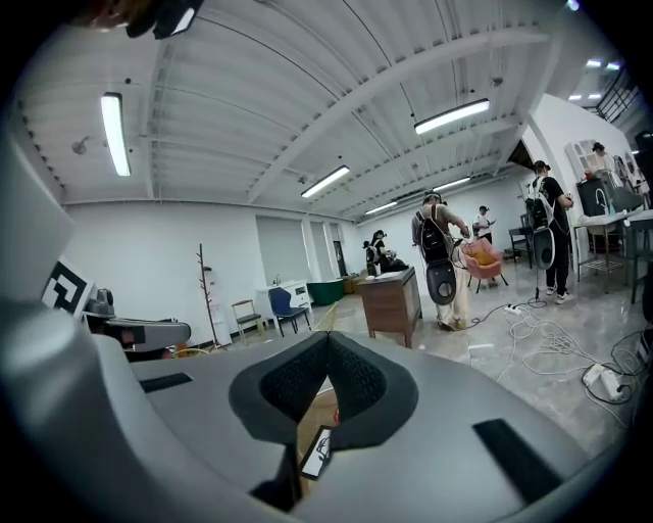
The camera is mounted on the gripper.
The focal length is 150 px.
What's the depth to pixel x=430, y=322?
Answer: 171.3 centimetres.
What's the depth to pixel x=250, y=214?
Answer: 336.6 centimetres.
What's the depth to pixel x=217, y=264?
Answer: 260.7 centimetres.
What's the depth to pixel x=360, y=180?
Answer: 345.4 centimetres.
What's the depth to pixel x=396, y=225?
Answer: 507.5 centimetres.
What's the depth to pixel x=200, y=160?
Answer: 172.9 centimetres.
